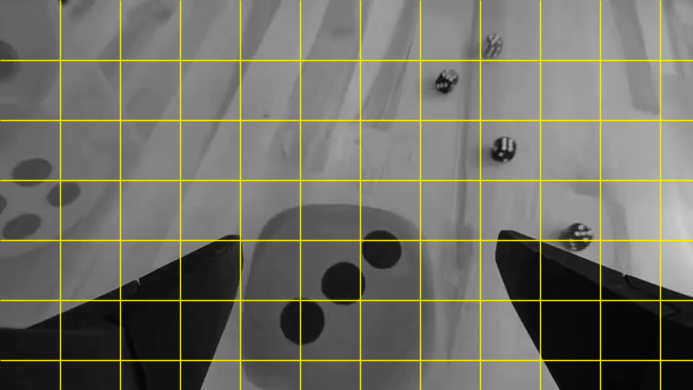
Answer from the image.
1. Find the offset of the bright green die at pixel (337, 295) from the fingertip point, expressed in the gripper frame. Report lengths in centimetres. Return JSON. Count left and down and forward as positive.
{"left_cm": 1.3, "down_cm": 3.1, "forward_cm": 2.1}
